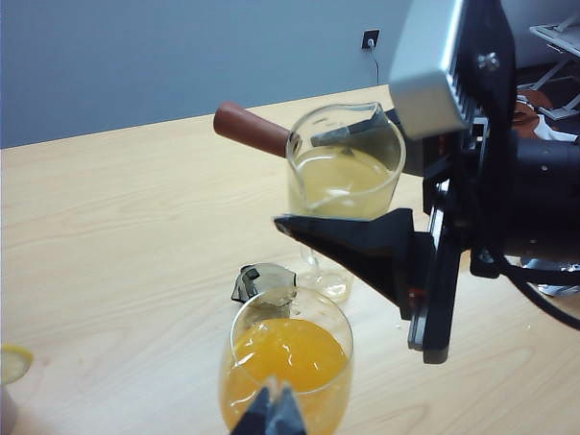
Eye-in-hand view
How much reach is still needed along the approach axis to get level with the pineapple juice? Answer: 0.14 m
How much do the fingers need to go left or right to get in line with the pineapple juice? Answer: 0.02 m to the right
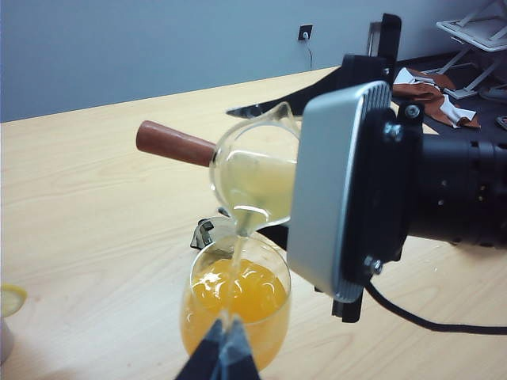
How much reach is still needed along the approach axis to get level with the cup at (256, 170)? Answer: 0.11 m
